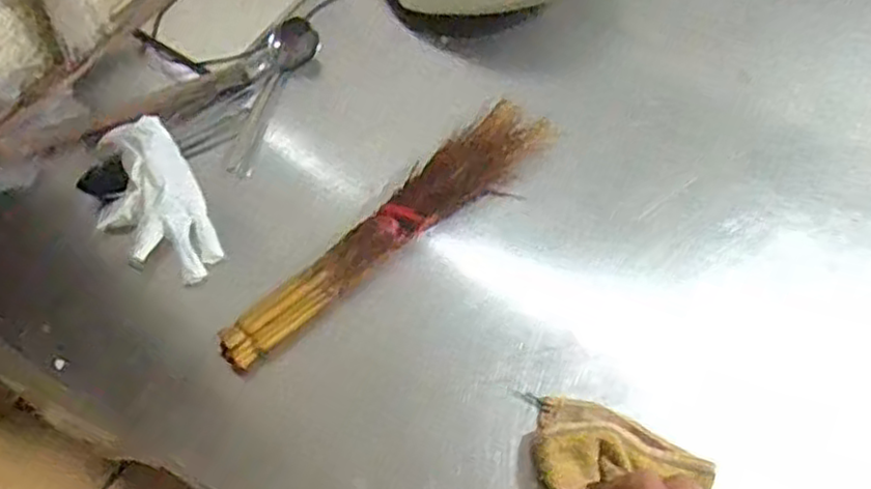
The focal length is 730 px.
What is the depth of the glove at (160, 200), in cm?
63.7
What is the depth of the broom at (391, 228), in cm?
64.0
